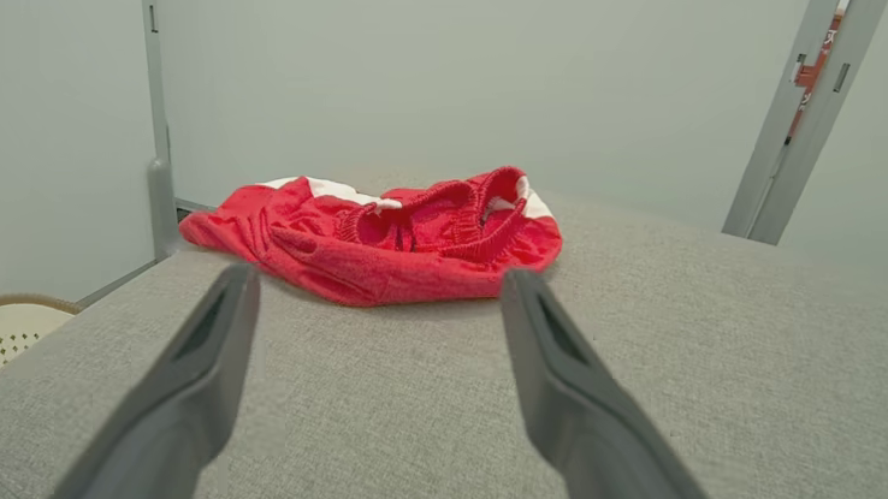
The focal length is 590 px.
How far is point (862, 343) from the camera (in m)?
0.37
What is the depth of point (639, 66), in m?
0.79
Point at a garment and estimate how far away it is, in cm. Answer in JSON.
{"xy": [386, 265], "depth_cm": 34.9}
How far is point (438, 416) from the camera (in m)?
0.30
